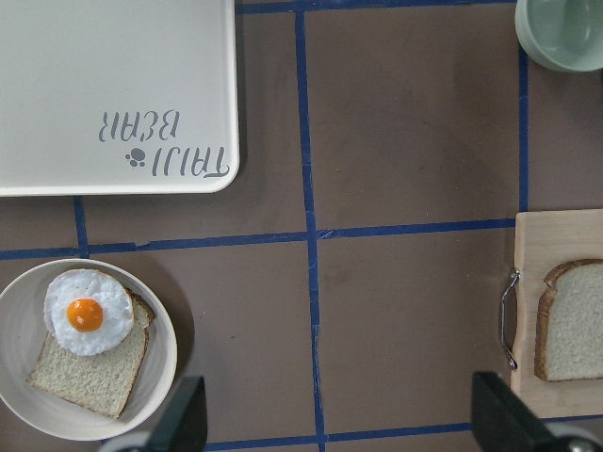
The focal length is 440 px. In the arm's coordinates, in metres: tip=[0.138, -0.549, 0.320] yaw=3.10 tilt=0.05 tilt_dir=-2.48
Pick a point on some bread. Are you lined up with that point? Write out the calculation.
Bread: pixel (570, 305)
Going straight down, the gripper lands at: (304, 261)
Offset right in the picture ≈ 0.287 m
Offset up in the picture ≈ -0.051 m
Picture right, in the arm's axes = (cos(yaw), sin(yaw)) = (cos(3.10), sin(3.10)) = (-0.999, 0.042)
Picture up, in the arm's axes = (-sin(yaw), cos(yaw)) = (-0.042, -0.999)
Move = offset right · picture right + offset up · picture up = 0.287 · (-0.999, 0.042) + (-0.051) · (-0.042, -0.999) = (-0.285, 0.063) m
New position = tip + move = (0.138, -0.549) + (-0.285, 0.063) = (-0.147, -0.486) m
Length of the move = √((-0.285)² + 0.063²) = 0.292 m
Lined up (within 0.02 m)? 0.292 ≥ 0.02, so no
